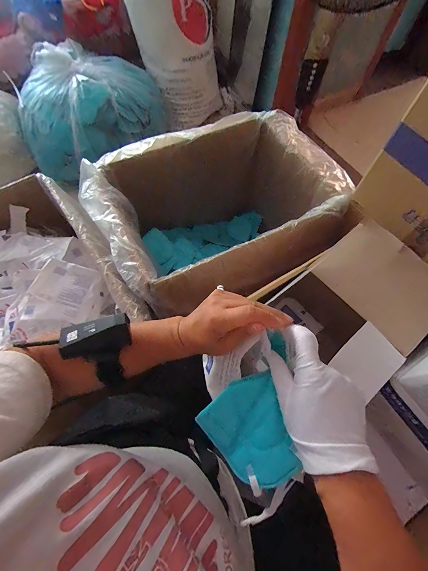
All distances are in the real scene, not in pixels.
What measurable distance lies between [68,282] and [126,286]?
144mm

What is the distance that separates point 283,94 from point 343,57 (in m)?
0.52

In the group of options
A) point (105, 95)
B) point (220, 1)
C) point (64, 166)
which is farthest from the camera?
point (220, 1)

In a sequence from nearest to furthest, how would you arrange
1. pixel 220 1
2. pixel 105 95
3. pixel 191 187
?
pixel 191 187, pixel 105 95, pixel 220 1

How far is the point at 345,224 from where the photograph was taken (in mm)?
677

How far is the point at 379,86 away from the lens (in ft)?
5.54

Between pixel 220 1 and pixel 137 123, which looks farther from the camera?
pixel 220 1

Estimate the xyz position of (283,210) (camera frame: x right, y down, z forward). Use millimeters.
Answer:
(310, -336, 1128)

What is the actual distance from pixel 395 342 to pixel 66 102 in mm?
1609

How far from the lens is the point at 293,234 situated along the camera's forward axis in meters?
0.65

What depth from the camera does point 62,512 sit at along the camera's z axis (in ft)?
0.59

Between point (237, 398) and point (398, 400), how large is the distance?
0.42 meters

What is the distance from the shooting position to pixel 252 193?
1.07m

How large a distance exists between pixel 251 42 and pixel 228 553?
227.1cm

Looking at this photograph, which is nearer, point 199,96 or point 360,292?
point 360,292

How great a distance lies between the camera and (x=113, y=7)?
137.4cm

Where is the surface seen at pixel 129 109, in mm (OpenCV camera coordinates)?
(-424, -887, 1272)

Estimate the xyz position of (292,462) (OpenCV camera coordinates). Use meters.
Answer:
(0.079, 0.179, 0.256)

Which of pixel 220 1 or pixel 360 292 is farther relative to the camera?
pixel 220 1

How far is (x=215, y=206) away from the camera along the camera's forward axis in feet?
3.45

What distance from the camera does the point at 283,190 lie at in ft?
3.52

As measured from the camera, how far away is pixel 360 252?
24.37 inches

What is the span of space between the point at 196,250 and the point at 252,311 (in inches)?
28.83
